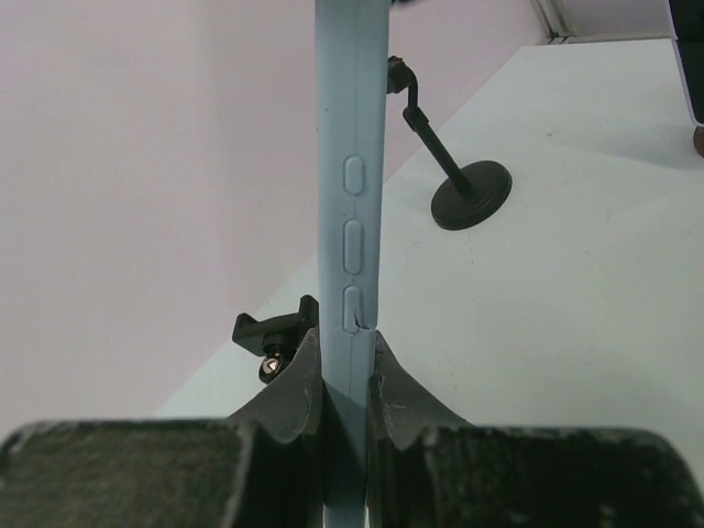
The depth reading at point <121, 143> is 60.2 cm.
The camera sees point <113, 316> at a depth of 70.3 cm.
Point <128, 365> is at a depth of 74.9 cm.
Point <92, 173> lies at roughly 60.6 cm from the camera.
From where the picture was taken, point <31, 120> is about 55.7 cm away.
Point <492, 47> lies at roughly 73.2 cm from the camera.
